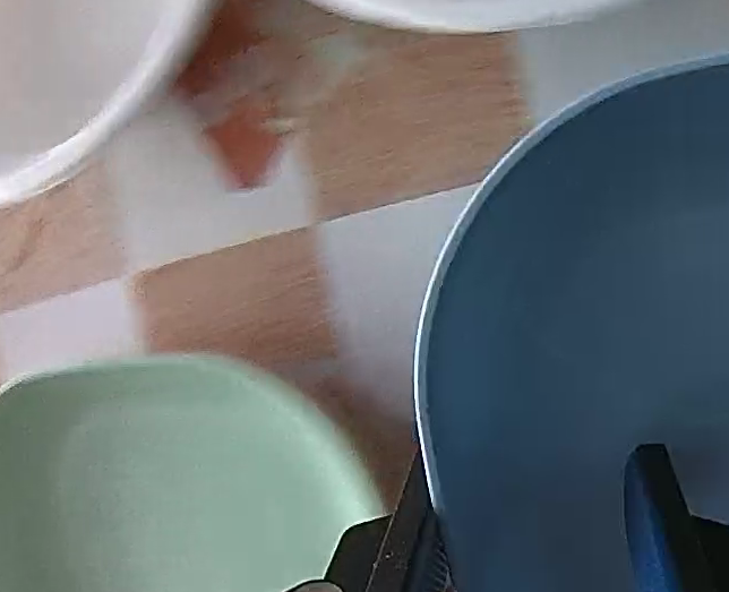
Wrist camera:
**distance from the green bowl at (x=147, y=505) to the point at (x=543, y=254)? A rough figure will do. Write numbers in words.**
Twelve centimetres

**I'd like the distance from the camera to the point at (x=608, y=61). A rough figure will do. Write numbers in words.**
Thirteen centimetres

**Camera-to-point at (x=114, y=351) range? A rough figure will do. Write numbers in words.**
Sixteen centimetres

